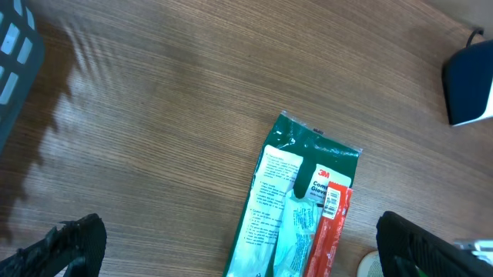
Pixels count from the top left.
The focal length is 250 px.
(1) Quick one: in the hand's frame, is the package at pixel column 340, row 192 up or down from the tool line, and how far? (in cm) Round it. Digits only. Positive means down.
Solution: 13
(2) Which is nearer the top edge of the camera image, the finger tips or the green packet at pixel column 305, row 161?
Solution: the green packet at pixel column 305, row 161
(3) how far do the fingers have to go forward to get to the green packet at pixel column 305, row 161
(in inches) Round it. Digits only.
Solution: 8
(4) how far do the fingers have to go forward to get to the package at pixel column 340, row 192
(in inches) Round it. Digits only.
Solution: 7
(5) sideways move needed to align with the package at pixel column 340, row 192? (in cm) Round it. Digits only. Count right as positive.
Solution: 12
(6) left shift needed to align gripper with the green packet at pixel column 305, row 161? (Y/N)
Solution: N
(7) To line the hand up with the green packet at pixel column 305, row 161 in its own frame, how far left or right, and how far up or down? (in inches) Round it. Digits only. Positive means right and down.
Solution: 3, 4
